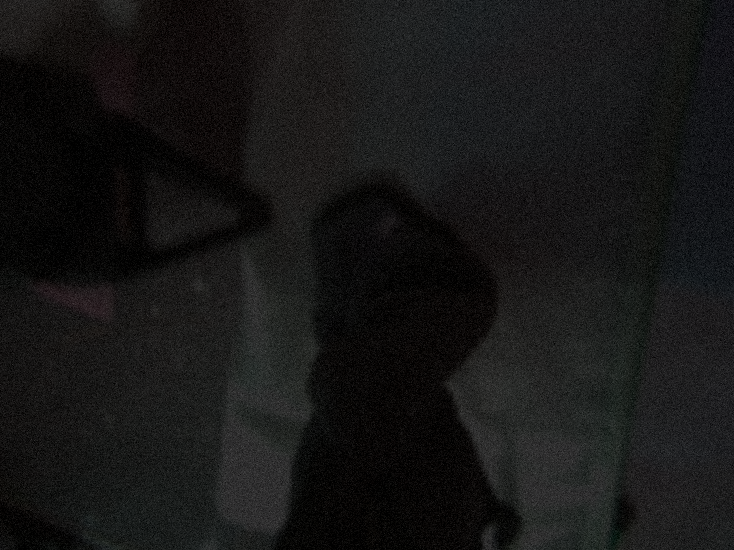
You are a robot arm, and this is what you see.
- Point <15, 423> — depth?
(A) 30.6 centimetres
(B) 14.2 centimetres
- (A)
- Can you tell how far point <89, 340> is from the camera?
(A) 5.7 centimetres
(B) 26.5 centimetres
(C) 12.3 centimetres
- (B)
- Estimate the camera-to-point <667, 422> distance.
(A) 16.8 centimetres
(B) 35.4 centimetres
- (A)
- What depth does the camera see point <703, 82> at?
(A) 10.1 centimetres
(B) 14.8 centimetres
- (B)
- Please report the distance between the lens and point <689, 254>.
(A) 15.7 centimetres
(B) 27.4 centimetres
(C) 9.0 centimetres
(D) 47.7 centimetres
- (A)
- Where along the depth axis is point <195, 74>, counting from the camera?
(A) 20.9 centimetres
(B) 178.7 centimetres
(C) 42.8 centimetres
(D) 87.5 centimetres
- (A)
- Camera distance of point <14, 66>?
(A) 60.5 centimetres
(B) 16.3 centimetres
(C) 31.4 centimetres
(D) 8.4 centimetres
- (D)
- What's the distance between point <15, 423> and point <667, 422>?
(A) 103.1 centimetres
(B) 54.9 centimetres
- (B)
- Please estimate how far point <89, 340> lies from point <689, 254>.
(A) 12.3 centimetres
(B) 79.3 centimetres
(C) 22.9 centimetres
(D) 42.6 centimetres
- (D)
